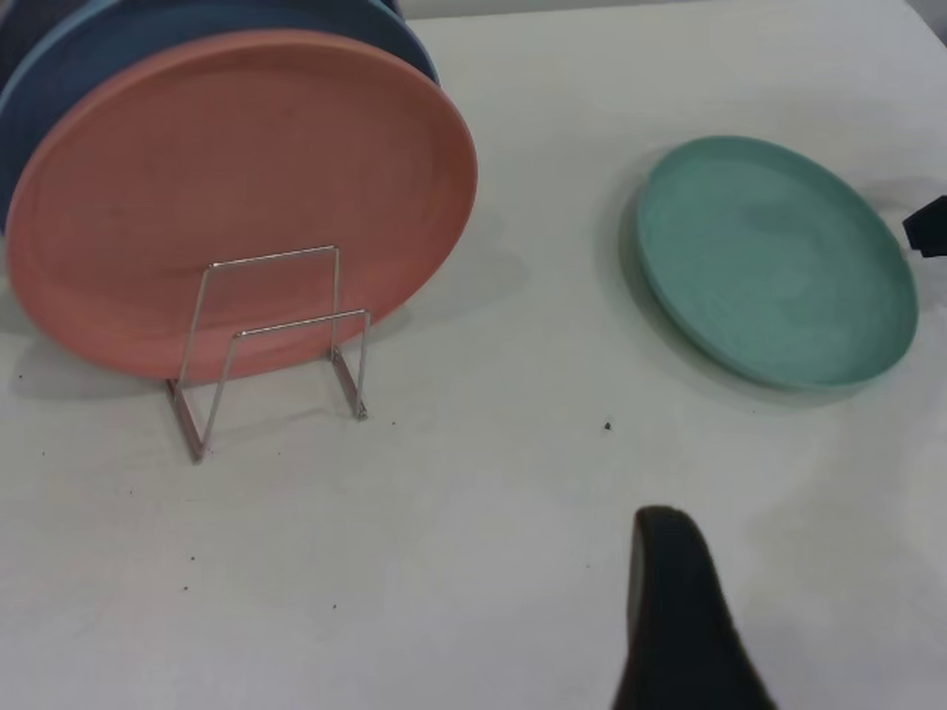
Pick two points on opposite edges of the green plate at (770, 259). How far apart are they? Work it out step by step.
Actual span ~ 19.5 cm
Edges: (664, 157), (880, 373)
Apparent span = sqrt((880 - 664)**2 + (373 - 157)**2) = 305 px
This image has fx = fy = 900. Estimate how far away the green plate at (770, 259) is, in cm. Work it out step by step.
Distance from the camera = focal length * actual span / apparent span = 900 * 19.5 / 305 = 57.5 cm
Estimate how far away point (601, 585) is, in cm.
46.2
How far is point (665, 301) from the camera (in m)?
0.551
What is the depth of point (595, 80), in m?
0.659
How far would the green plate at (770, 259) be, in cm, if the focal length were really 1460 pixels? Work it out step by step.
Distance from the camera = focal length * actual span / apparent span = 1460 * 19.5 / 305 = 93.3 cm
